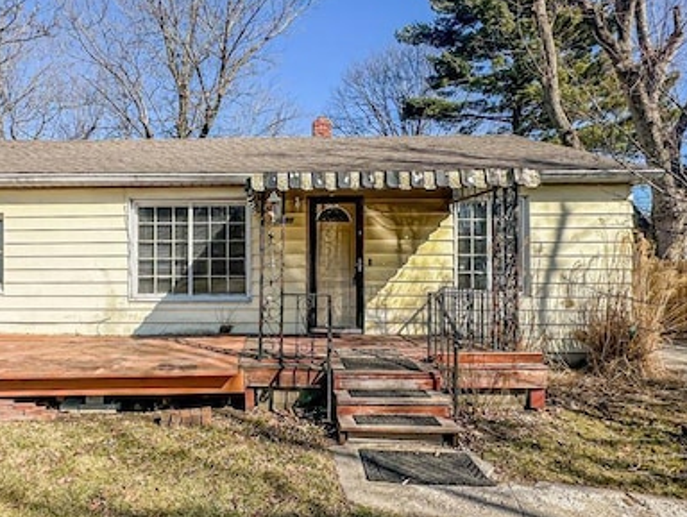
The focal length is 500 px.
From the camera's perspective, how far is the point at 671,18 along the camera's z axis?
7.02 m

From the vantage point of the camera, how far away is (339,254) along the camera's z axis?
26.5 ft

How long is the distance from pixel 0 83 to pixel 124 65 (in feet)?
15.7

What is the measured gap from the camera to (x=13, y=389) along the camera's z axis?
15.7ft

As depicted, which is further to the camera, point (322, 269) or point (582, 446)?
point (322, 269)

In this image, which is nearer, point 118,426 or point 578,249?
point 118,426

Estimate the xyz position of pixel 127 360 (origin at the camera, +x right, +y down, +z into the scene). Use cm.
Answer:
(-256, 121, 552)

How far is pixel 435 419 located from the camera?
5.05 metres

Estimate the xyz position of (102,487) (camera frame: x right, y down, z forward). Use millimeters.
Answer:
(-1812, 1728, 3462)

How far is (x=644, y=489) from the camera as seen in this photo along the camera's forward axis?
13.8ft

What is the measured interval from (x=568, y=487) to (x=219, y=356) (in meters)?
3.67

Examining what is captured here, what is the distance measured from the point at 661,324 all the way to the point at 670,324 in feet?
1.88

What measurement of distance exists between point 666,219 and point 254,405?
37.8 feet

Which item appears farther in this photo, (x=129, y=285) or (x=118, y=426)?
(x=129, y=285)

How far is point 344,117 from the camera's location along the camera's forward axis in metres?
25.5

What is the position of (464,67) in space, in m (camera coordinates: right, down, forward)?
(4.20, -7.01, 19.44)

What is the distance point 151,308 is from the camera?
735cm

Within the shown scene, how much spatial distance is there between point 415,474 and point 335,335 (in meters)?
3.68

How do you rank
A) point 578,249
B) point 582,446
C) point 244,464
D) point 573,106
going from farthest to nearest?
point 573,106 > point 578,249 > point 582,446 > point 244,464

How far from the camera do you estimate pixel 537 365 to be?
621cm

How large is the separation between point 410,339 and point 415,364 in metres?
1.63

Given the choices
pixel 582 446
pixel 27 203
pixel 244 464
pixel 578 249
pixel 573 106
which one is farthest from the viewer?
pixel 573 106

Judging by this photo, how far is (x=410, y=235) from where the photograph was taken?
321 inches
